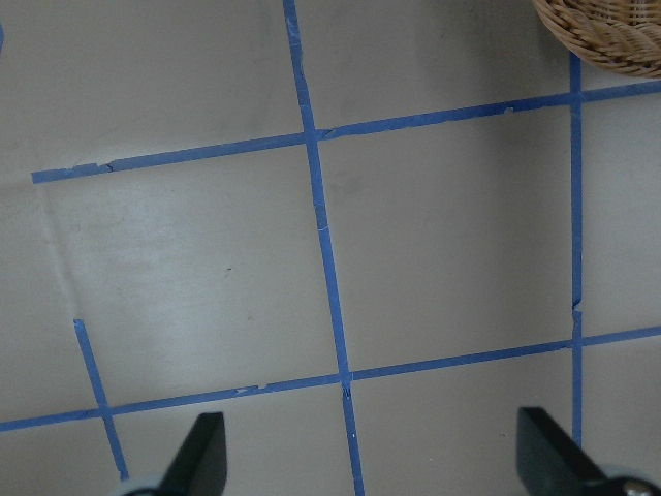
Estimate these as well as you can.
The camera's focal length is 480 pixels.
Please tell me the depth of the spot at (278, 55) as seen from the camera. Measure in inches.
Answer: About 15.9 in
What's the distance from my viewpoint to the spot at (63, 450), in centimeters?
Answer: About 49.5 cm
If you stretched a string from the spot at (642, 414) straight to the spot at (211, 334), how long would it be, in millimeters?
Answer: About 461 mm
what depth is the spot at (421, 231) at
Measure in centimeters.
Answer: About 44.8 cm
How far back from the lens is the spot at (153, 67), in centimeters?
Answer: About 40.2 cm
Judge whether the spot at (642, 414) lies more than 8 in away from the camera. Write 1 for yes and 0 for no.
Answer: 1
